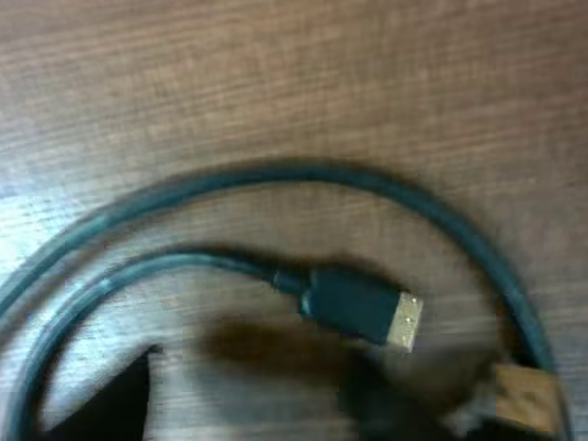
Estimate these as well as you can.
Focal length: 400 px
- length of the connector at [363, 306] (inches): 1.1
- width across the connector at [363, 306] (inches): 0.6
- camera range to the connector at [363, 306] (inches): 3.8
